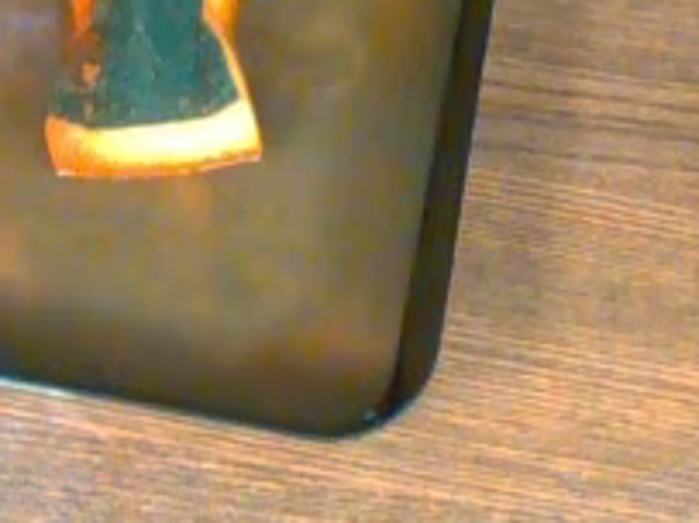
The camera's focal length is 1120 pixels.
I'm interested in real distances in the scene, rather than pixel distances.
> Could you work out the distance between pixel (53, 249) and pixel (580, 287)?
approx 14.4cm
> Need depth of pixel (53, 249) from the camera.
30.8cm from the camera.
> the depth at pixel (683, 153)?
Pixel (683, 153) sits about 32.7cm away.
